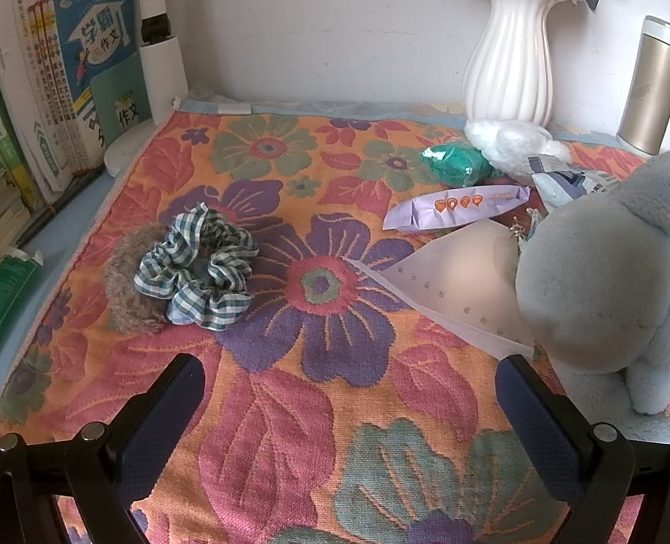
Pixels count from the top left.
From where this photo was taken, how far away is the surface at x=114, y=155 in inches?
12.0
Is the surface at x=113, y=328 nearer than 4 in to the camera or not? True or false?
false
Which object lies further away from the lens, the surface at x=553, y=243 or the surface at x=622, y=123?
surface at x=622, y=123
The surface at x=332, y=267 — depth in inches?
7.6
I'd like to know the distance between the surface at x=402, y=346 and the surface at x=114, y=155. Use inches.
13.5
